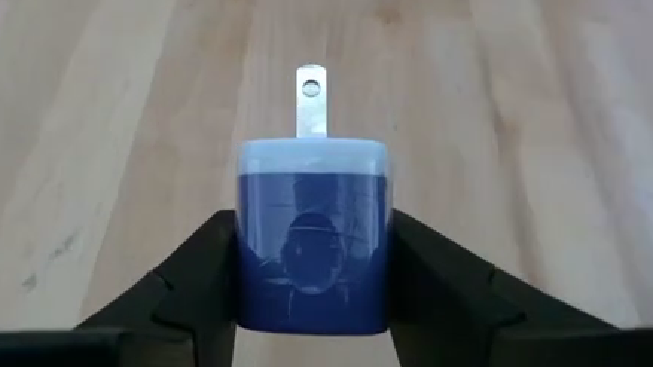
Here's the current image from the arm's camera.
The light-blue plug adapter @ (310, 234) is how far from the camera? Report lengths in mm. 84
